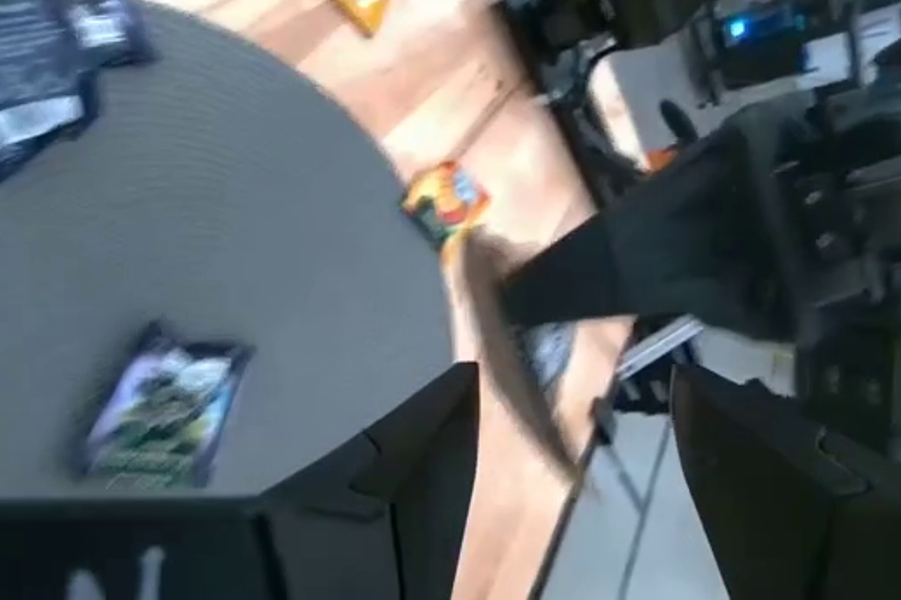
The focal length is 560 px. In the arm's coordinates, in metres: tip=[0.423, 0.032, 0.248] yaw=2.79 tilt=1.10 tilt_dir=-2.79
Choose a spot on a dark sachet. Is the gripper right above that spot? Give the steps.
Dark sachet: pixel (150, 450)
Going straight down, the gripper lands at: (84, 421)
Error right in the image ~ 0.027 m
Error up in the image ~ -0.012 m
Image right, in the arm's axes = (cos(yaw), sin(yaw)) = (cos(2.79), sin(2.79)) = (-0.939, 0.344)
Image up, in the arm's axes = (-sin(yaw), cos(yaw)) = (-0.344, -0.939)
Move = error right * image right + error up * image up = 0.027 * (-0.939, 0.344) + (-0.012) * (-0.344, -0.939) = (-0.021, 0.021) m
Target = tip + move = (0.423, 0.032) + (-0.021, 0.021) = (0.402, 0.053) m
Distance to move = sqrt((-0.021)**2 + 0.021**2) = 0.030 m
Lined up (within 0.02 m)? 0.030 >= 0.02, so no
